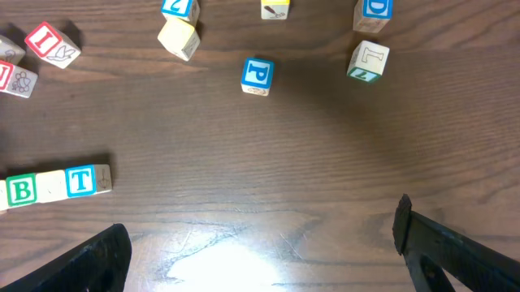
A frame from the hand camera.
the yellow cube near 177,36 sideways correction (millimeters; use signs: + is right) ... -86
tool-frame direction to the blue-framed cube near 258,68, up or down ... up
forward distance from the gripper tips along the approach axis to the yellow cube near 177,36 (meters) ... 0.227
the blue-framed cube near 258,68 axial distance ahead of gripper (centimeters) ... 21.0
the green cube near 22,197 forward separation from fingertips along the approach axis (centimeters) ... 14.5
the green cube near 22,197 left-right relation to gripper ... left
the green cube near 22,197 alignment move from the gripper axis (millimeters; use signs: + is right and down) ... -239, 87
